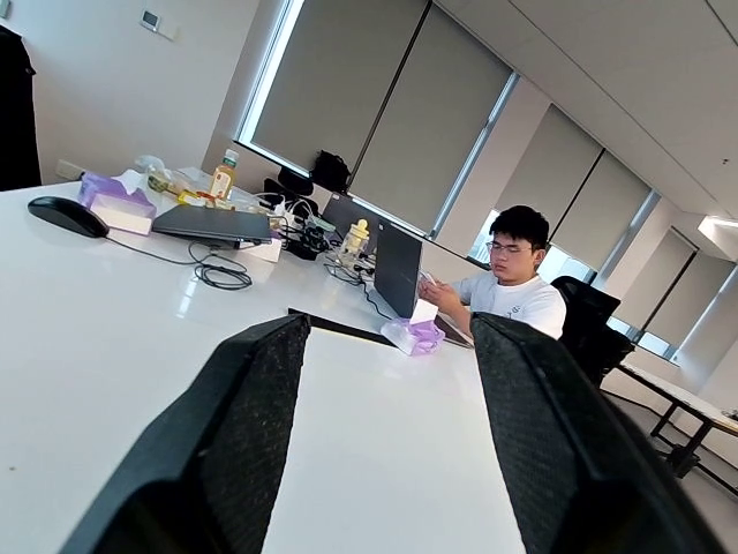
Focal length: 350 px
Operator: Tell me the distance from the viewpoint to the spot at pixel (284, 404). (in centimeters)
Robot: 8.4
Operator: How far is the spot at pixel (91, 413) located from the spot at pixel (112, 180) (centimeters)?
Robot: 54.0
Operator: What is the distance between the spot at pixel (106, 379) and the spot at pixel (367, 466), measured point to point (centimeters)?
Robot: 25.5
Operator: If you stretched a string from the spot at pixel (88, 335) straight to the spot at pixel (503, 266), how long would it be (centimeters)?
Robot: 119.7
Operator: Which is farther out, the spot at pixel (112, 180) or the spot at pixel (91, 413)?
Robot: spot at pixel (112, 180)
